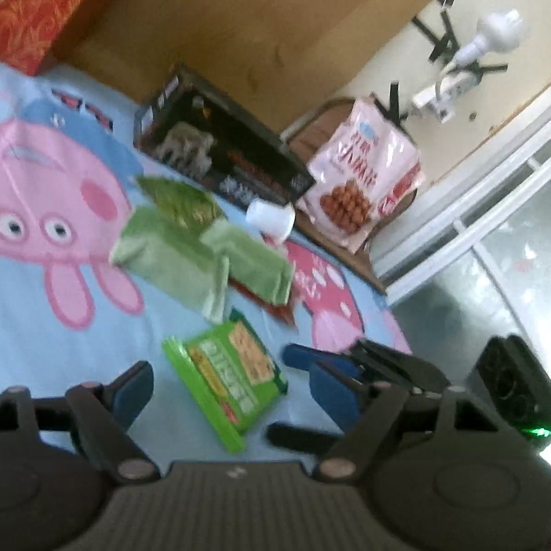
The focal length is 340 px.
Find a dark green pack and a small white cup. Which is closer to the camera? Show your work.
Dark green pack: pixel (181, 199), depth ≈ 28.3 cm
Small white cup: pixel (270, 217), depth ≈ 37.3 cm
Compare the depths: 28.3 < 37.3
Closer to the camera: dark green pack
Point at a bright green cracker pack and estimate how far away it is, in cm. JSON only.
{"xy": [228, 376], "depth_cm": 18.5}
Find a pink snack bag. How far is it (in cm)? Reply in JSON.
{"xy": [359, 179], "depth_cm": 52.1}
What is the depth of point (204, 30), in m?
0.360
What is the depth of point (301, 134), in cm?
53.3
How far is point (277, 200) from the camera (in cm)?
39.2
